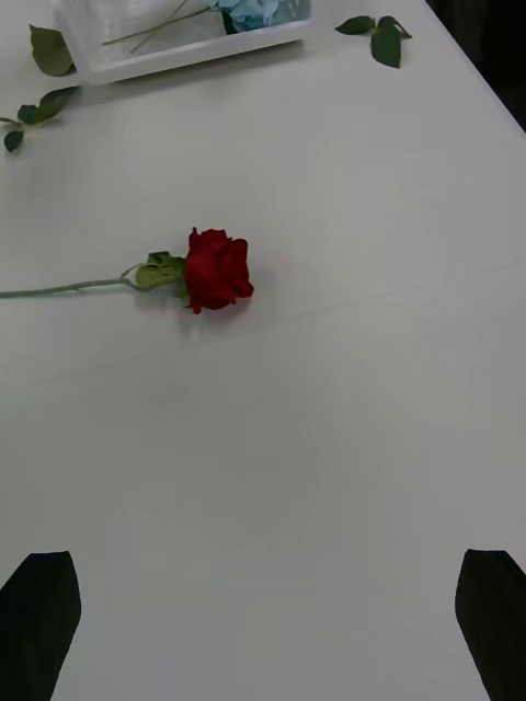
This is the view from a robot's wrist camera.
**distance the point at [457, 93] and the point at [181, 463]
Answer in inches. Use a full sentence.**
The segment joining the point at [457, 93] and the point at [181, 463] has a length of 23.1 in.

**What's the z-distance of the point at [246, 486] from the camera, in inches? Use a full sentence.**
The point at [246, 486] is at a depth of 15.1 in.

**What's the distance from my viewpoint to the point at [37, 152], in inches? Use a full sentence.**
In this image, the depth of the point at [37, 152] is roughly 24.2 in.

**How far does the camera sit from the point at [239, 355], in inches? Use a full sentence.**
As far as I can tell, the point at [239, 355] is 17.3 in from the camera.

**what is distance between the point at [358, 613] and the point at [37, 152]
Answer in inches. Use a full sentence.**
The point at [358, 613] and the point at [37, 152] sit about 27.2 in from each other.

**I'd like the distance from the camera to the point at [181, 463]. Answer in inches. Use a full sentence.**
The camera is separated from the point at [181, 463] by 15.7 in.

